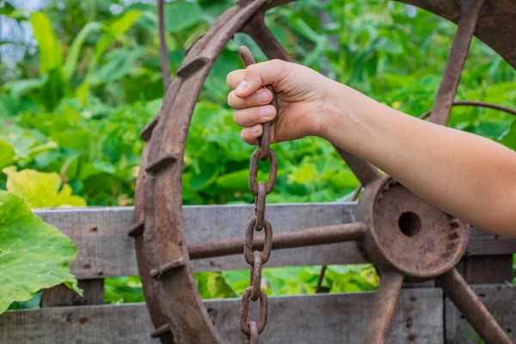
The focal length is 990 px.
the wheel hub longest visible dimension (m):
0.15
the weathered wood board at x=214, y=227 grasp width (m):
0.09
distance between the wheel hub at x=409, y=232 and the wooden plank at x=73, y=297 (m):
0.46
